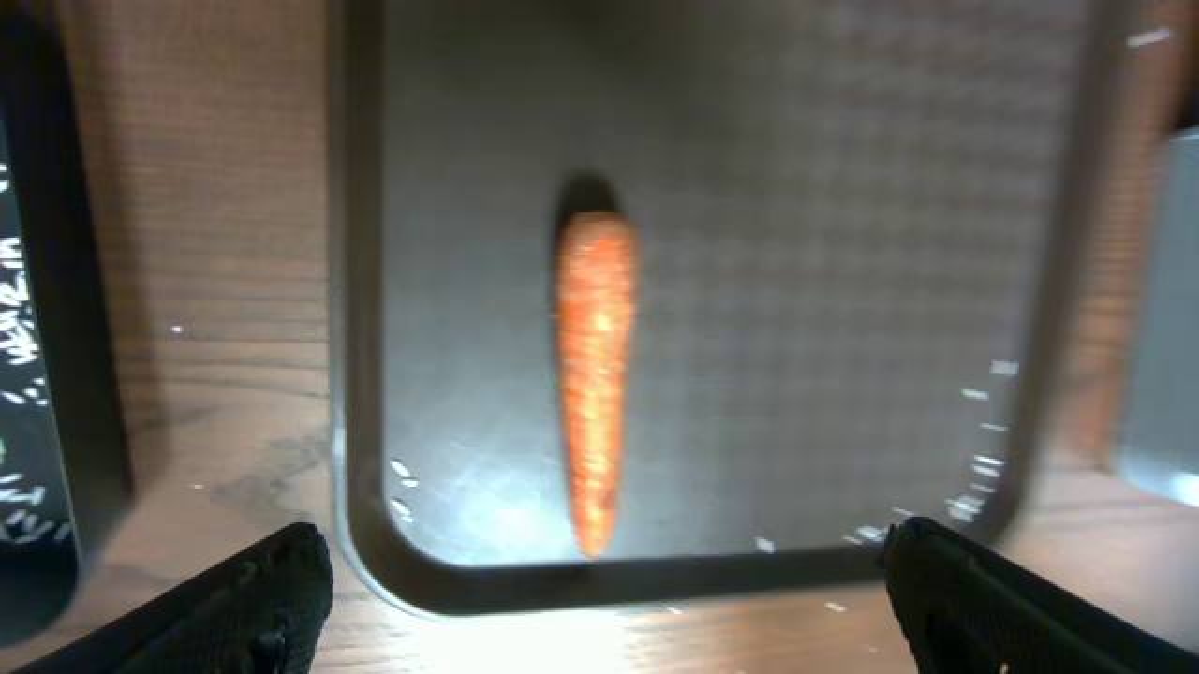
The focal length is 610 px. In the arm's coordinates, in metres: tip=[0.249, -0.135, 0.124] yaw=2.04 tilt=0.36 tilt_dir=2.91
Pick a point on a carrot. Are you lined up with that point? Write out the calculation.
Carrot: pixel (596, 253)
Where the gripper would land: (516, 365)
Error right in the picture ≈ 0.023 m
Error up in the picture ≈ 0.041 m
Picture right, in the arm's axes = (cos(yaw), sin(yaw)) = (cos(2.04), sin(2.04)) = (-0.452, 0.892)
Picture up, in the arm's axes = (-sin(yaw), cos(yaw)) = (-0.892, -0.452)
Move = error right × picture right + error up × picture up = 0.023 × (-0.452, 0.892) + 0.041 × (-0.892, -0.452) = (-0.047, 0.002) m
New position = tip + move = (0.249, -0.135) + (-0.047, 0.002) = (0.202, -0.133) m
Length of the move = √((-0.047)² + 0.002²) = 0.047 m
Lined up (within 0.02 m)? 0.047 ≥ 0.02, so no
